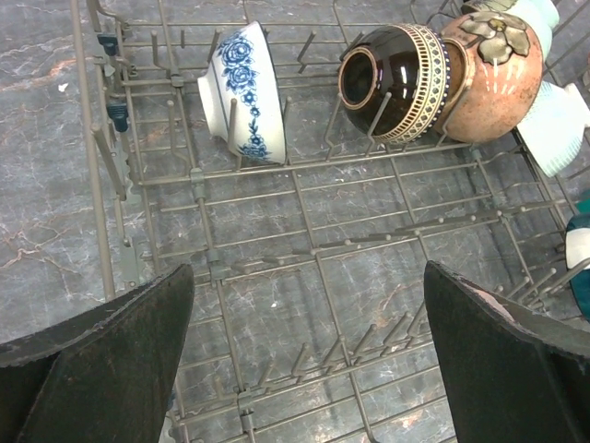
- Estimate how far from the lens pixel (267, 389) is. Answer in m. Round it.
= 0.34
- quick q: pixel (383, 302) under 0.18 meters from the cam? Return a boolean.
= false
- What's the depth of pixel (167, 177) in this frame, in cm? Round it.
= 38
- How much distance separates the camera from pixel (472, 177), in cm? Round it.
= 47
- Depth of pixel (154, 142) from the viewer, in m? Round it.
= 0.39
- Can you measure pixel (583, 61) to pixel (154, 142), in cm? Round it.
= 66
